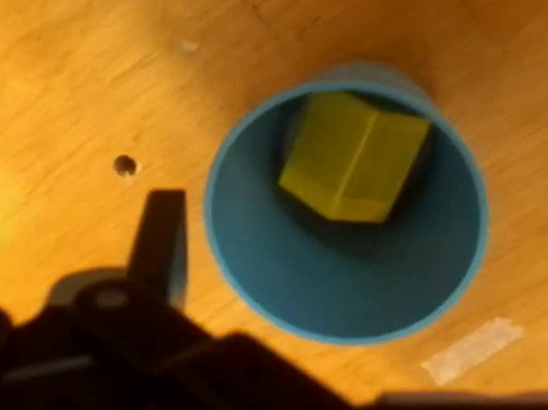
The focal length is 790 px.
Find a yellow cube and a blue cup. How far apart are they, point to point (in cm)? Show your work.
Yellow cube: at (359, 139), depth ≈ 23.2 cm
Blue cup: at (353, 285), depth ≈ 23.1 cm
Offset in the image plane ≈ 4.3 cm
Depth offset = 23.2 − 23.1 = 0.1 cm
Distance = √(offset in the image plane² + depth offset²) = √(4.3² + 0.1²) = 4.3 cm
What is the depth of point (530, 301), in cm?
30.0
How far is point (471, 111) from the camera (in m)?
0.281
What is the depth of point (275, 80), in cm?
28.8
